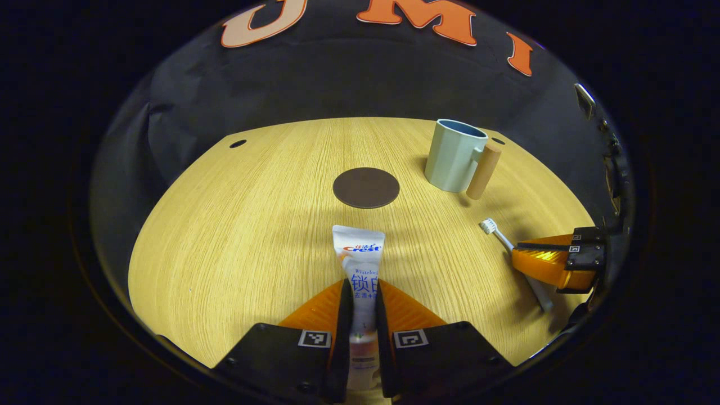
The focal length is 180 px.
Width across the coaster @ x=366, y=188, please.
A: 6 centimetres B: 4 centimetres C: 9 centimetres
C: 9 centimetres
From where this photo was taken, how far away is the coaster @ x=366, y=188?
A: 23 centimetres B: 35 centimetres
A: 23 centimetres
